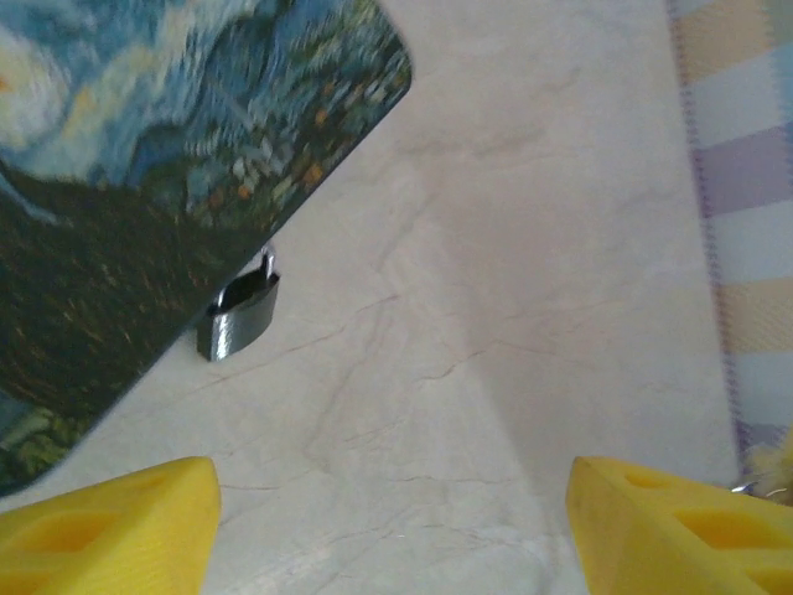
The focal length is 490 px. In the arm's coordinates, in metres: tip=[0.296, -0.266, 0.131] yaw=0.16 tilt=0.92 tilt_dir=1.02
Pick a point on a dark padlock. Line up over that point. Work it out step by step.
Dark padlock: at (238, 316)
Spot straight below the gripper: (190, 441)
Offset right in the picture ≈ 0.005 m
Offset up in the picture ≈ 0.044 m
Picture right, in the arm's axes = (cos(yaw), sin(yaw)) = (cos(0.16), sin(0.16)) = (0.987, 0.159)
Picture up, in the arm's axes = (-sin(yaw), cos(yaw)) = (-0.159, 0.987)
Move = offset right × picture right + offset up × picture up = 0.005 × (0.987, 0.159) + 0.044 × (-0.159, 0.987) = (-0.002, 0.044) m
New position = tip + move = (0.296, -0.266) + (-0.002, 0.044) = (0.294, -0.222) m
Length of the move = √((-0.002)² + 0.044²) = 0.044 m
Already lined up (within 0.02 m)? 0.044 ≥ 0.02, so no
